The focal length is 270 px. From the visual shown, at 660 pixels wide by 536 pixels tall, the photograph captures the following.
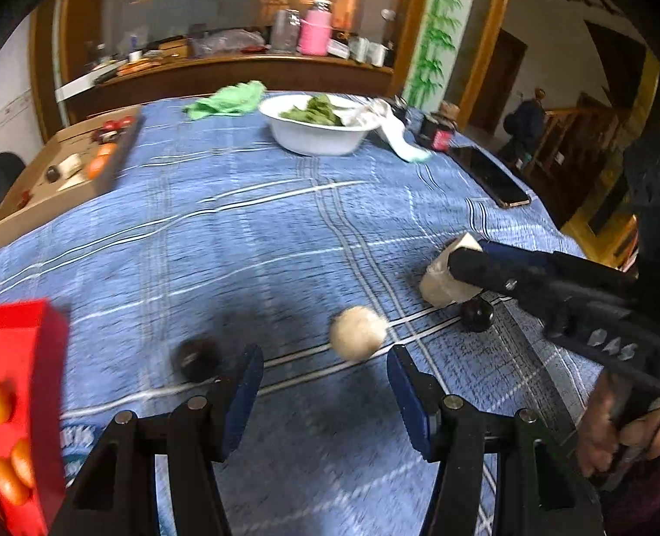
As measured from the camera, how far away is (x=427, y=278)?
0.17 meters

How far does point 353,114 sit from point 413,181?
5.05 inches

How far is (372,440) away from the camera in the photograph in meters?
0.12

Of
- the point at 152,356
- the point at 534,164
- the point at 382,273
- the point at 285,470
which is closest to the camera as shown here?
the point at 285,470

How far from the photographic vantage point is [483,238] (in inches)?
9.92

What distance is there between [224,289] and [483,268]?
155 mm

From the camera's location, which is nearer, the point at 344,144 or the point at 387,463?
the point at 387,463

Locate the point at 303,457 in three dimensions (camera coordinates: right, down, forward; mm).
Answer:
(-13, 96, 110)

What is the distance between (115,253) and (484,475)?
31.6cm

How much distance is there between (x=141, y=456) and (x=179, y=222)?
0.19 m

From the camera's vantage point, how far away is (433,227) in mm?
253

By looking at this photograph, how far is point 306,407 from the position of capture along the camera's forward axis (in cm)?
12.9

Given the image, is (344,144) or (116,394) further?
(344,144)

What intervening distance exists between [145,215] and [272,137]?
20.7 cm

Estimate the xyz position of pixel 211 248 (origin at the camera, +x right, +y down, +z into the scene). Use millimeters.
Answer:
(-89, -16, 188)

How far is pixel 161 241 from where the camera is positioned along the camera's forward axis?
7.28 inches

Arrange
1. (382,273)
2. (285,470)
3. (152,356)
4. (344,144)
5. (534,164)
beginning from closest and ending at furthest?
(285,470) → (152,356) → (382,273) → (344,144) → (534,164)

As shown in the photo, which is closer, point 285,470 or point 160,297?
point 285,470

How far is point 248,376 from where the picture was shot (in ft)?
0.30

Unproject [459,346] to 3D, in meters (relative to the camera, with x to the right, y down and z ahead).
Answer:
(0.091, 0.055, 0.166)

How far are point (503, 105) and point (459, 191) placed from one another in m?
4.91

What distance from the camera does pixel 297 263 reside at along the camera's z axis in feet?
0.63

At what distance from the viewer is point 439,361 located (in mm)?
158
